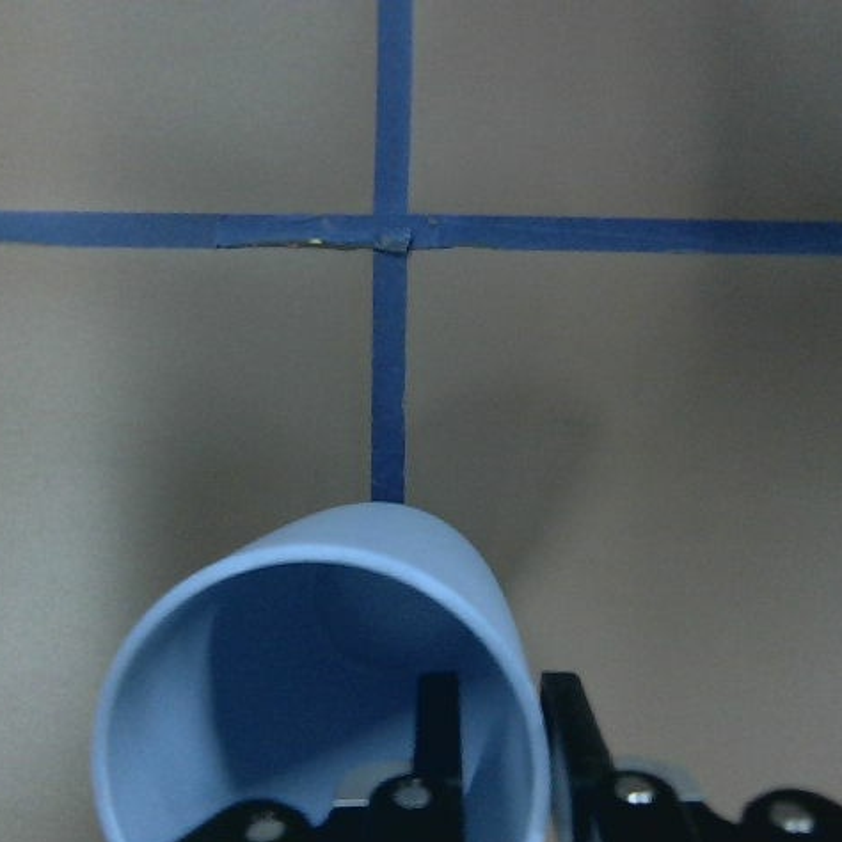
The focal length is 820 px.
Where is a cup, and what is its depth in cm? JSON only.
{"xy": [219, 727], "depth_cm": 19.2}
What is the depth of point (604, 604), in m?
0.247
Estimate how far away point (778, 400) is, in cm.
24.6
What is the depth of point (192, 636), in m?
0.191
